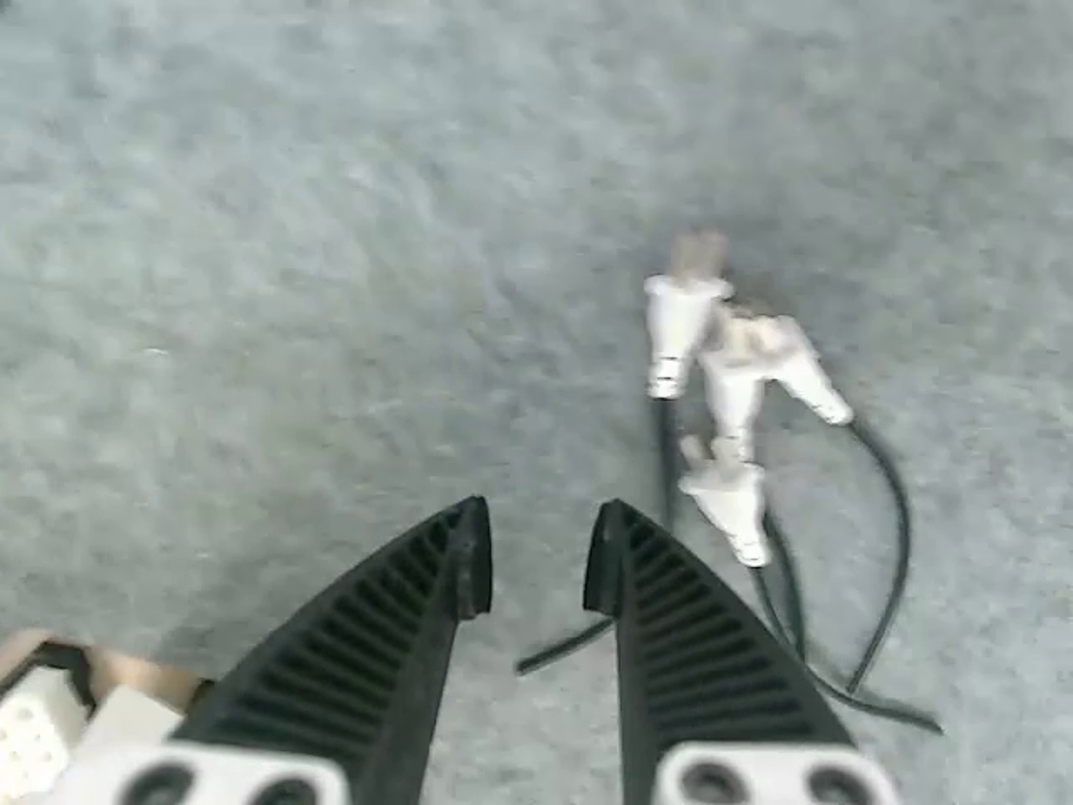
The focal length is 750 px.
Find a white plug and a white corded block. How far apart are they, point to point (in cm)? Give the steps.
White plug: at (725, 485), depth ≈ 24.1 cm
White corded block: at (42, 713), depth ≈ 23.7 cm
Gap across the image ≈ 22.7 cm
Depth gap = 24.1 − 23.7 = 0.4 cm
Straight-line distance = √(gap across the image² + depth gap²) = √(22.7² + 0.4²) = 22.7 cm
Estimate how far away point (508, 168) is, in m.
0.22
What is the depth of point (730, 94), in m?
0.22
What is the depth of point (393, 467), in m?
0.24
